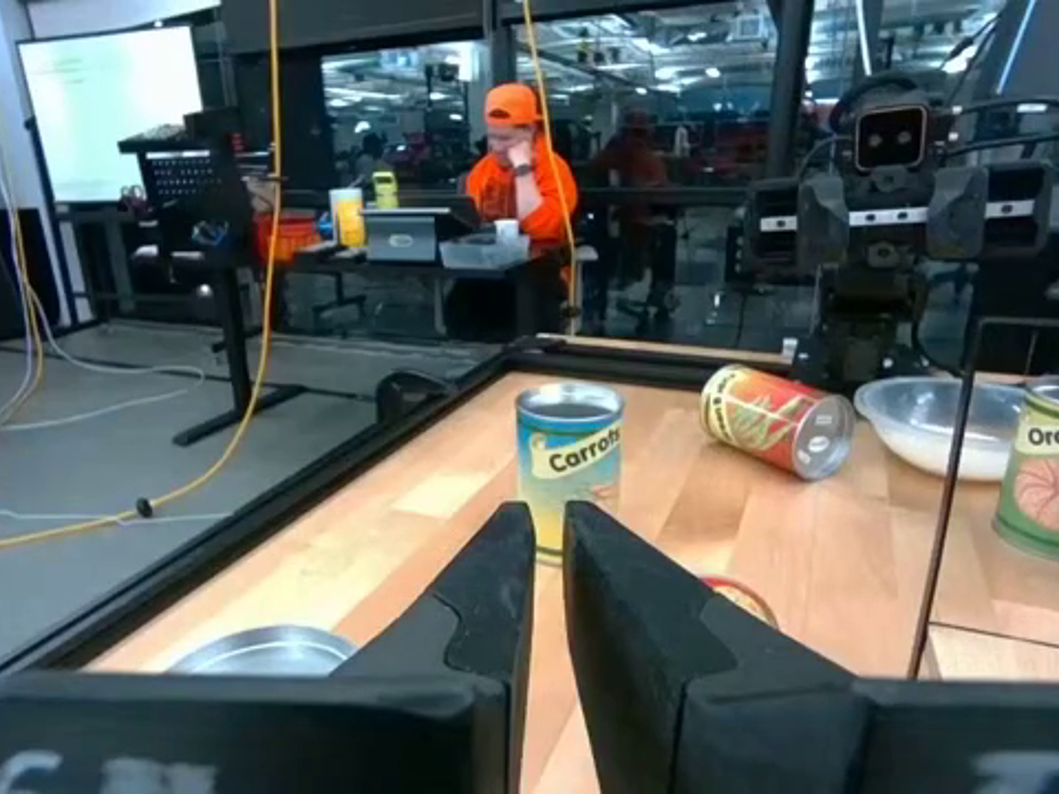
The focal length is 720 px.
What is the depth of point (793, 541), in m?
0.465
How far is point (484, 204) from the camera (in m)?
2.228
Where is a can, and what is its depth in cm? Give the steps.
Position in the image: (782, 420)
Edges: (702, 399), (849, 446)
Apparent size = sqrt((849 - 702)^2 + (446 - 399)^2) = 154 px
Physical size: about 11.8 cm
Depth = focal length * physical size / apparent size = 720 * 11.8 / 154 = 55.2 cm
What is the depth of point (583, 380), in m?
0.805
